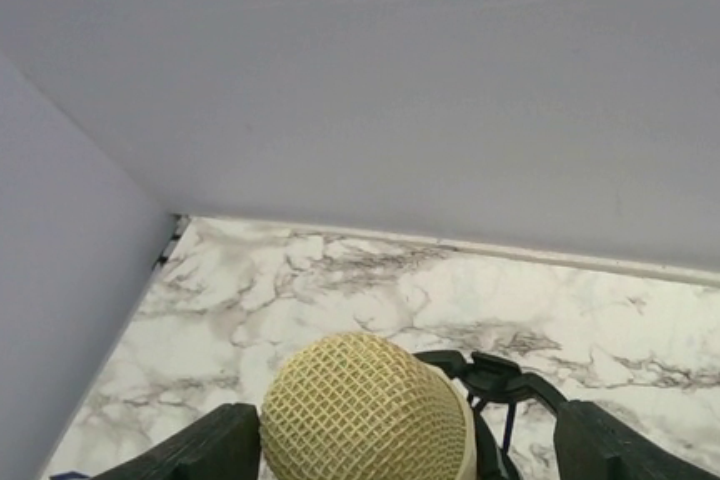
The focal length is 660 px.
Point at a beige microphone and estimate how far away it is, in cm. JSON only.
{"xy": [365, 427], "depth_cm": 13.7}
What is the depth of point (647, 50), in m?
0.346
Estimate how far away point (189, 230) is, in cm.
70.5
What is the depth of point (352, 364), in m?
0.142
